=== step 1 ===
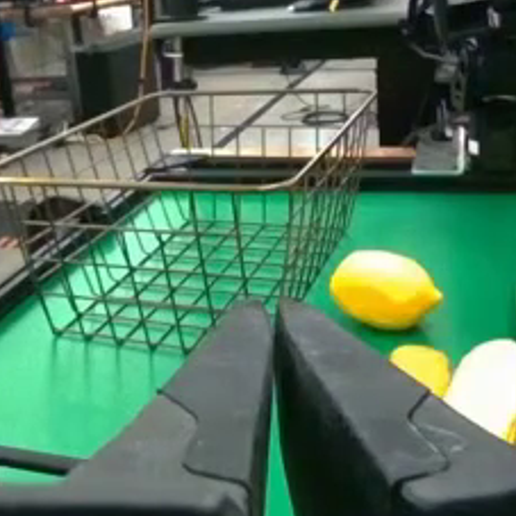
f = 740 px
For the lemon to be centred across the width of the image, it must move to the left.
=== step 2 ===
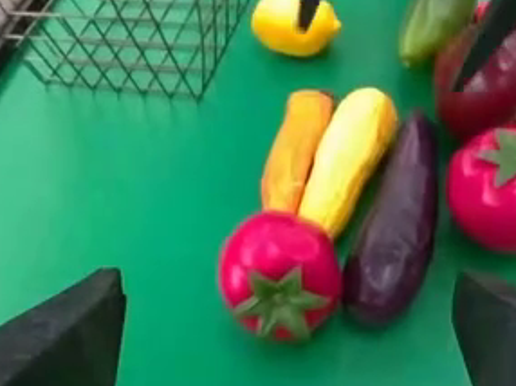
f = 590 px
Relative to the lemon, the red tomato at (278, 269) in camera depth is closer.
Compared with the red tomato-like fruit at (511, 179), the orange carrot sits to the left in the photo.
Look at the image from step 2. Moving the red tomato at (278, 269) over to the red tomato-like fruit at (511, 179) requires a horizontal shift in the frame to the right.
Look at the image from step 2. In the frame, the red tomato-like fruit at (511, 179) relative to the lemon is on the right.
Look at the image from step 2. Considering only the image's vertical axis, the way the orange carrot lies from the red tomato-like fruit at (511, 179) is up.
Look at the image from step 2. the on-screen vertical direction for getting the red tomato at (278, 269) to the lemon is up
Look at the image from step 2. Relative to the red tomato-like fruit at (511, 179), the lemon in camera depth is farther.
